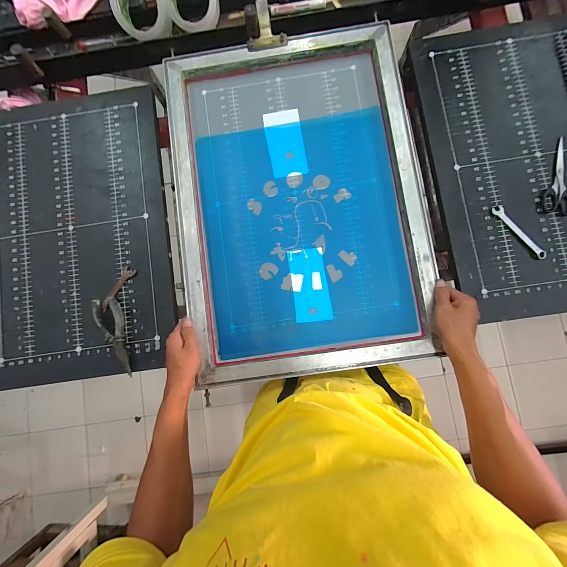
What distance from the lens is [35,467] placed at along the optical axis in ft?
4.785

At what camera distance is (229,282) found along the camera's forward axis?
511 millimetres

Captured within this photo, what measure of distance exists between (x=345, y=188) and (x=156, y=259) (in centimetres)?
40.9

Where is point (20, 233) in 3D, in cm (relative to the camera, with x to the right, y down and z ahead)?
(-55.8, -10.6, 55.1)

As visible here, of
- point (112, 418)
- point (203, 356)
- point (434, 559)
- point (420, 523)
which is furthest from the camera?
point (112, 418)

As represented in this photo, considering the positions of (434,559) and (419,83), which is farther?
(419,83)

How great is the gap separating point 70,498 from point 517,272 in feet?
7.315

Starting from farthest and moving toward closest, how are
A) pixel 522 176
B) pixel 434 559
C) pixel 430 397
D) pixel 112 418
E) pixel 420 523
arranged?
pixel 112 418
pixel 430 397
pixel 522 176
pixel 420 523
pixel 434 559

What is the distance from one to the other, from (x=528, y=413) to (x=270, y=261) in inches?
73.94

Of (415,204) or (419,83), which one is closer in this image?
(415,204)

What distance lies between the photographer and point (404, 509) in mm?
196

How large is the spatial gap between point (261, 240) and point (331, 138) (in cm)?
25.5

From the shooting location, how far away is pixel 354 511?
201mm

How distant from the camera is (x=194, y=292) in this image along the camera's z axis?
1.604ft

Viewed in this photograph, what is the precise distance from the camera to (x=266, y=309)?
0.505m

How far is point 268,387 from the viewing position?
0.531 m

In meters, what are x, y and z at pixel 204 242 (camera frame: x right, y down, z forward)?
(-0.161, -0.083, 0.526)

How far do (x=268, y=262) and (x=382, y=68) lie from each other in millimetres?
452

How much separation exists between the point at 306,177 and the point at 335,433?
1.485 ft

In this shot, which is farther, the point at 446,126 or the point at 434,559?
the point at 446,126

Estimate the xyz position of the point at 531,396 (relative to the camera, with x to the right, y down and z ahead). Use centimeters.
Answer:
(137.8, 62.6, 143.8)

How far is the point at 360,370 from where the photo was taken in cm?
50.5

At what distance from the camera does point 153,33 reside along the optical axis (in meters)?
0.533
